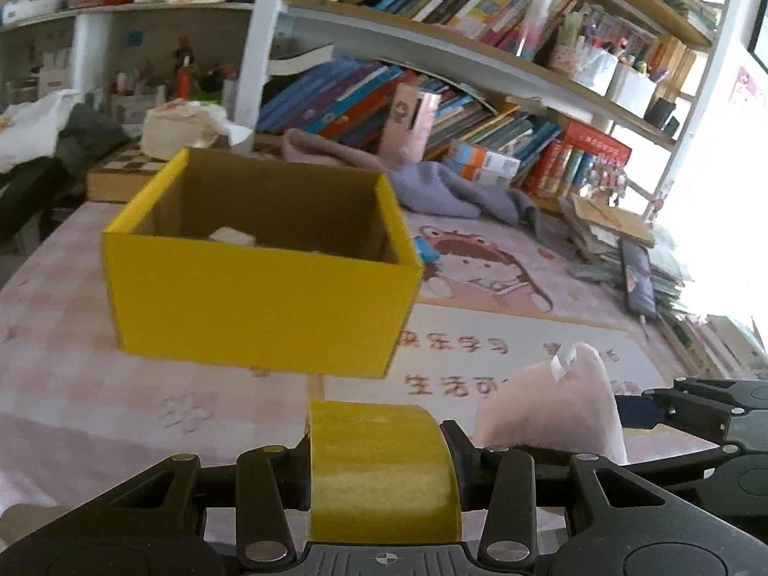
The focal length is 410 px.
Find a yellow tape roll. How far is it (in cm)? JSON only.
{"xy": [382, 475], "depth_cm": 8.7}
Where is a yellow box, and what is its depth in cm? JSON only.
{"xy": [260, 303], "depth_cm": 29.0}
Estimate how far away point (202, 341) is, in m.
0.306
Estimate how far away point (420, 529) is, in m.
0.082
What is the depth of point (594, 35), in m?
0.578
